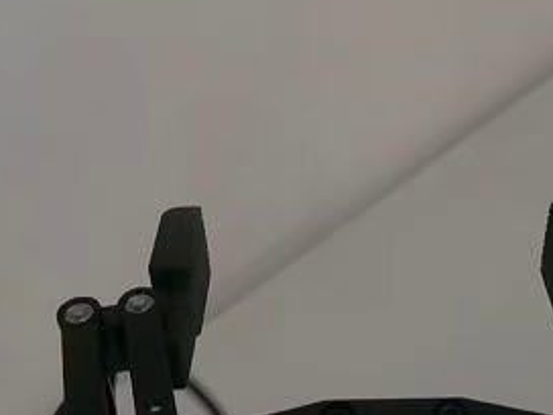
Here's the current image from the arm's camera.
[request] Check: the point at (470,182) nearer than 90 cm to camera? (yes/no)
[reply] Yes
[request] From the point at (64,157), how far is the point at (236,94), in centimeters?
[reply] 8.2 cm
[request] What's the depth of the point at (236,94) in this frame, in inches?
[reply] 14.5 in
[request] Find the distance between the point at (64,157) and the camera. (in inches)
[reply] 13.2 in
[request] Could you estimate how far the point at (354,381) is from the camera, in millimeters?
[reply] 316 mm
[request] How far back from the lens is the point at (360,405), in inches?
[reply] 4.7 in
